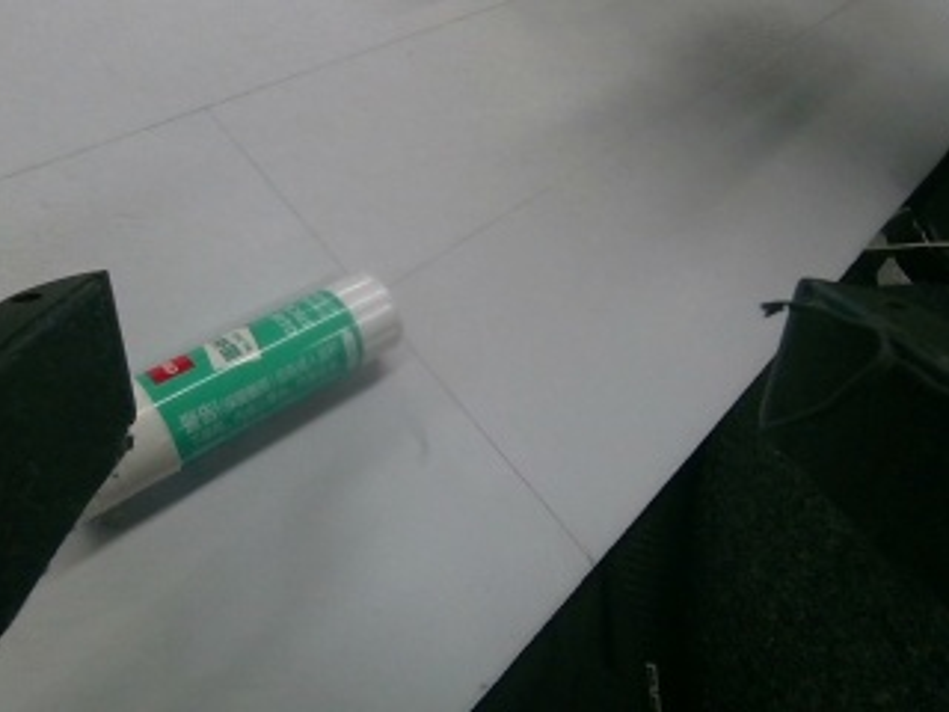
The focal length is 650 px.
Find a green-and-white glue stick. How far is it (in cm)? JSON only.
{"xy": [247, 375], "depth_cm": 16.0}
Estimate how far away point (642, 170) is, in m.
0.281
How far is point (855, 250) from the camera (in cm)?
30.3
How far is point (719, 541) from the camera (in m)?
0.240
